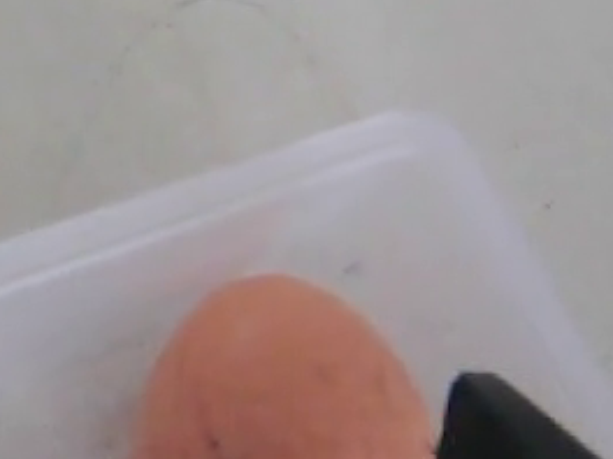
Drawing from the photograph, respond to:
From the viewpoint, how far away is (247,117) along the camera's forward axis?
22.2cm

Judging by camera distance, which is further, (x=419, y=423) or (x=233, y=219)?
(x=233, y=219)

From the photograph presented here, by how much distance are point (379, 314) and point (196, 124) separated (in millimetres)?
50

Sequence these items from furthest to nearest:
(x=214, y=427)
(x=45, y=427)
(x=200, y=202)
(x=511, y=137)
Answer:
(x=511, y=137) > (x=200, y=202) > (x=45, y=427) > (x=214, y=427)

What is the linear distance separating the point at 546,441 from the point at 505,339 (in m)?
0.12

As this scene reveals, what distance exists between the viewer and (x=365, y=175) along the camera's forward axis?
8.90 inches

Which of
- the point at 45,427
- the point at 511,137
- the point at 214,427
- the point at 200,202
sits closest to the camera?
the point at 214,427

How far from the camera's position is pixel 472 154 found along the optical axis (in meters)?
0.24

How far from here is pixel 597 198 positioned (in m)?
0.24

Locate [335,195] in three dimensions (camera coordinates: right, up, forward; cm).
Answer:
(0.6, 0.7, 22.2)

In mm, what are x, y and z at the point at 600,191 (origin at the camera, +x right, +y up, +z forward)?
(59, 8, 243)

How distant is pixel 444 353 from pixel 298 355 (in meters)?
0.07

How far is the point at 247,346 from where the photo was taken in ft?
0.50

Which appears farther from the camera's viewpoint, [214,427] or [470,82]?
[470,82]

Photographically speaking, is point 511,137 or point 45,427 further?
point 511,137

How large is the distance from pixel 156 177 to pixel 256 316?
6.3 cm

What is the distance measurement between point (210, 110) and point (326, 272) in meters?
0.04

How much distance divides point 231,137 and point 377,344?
7.2 cm

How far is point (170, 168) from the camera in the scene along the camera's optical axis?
0.696 feet

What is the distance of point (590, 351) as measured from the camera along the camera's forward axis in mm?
227

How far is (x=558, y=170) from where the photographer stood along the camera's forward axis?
9.50 inches

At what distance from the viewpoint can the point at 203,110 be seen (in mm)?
219

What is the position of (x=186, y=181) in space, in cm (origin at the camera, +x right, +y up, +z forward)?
(-2.2, 0.9, 21.2)
